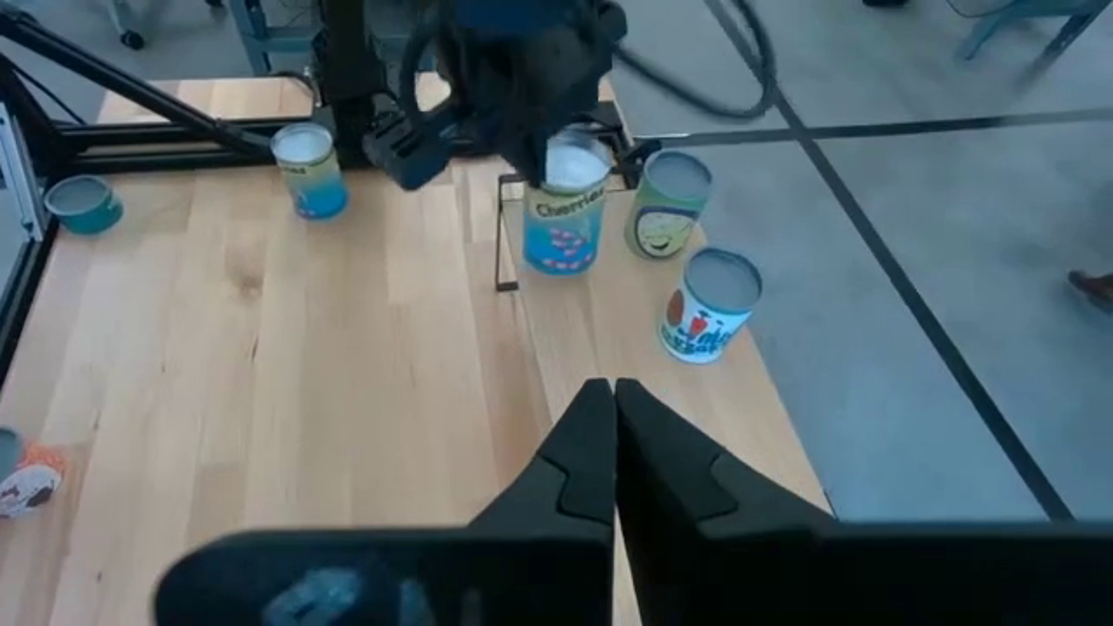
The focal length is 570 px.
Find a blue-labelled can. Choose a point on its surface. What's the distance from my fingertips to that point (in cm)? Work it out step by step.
Where the fingertips would meet: at (609, 403), depth: about 10.9 cm
Blue-labelled can: at (562, 223), depth: about 47.4 cm
Ahead = object depth - fingertip depth = 47.4 - 10.9 = 36.5 cm
Right of the fingertips: about -0.4 cm
Down from the fingertips: about -8.9 cm
Total distance = sqrt(ahead^2 + right^2 + down^2) = sqrt(36.5^2 + (-0.4)^2 + (-8.9)^2) = 37.6 cm
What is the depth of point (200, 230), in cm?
68.8
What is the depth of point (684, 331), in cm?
46.0
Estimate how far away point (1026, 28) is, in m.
3.047
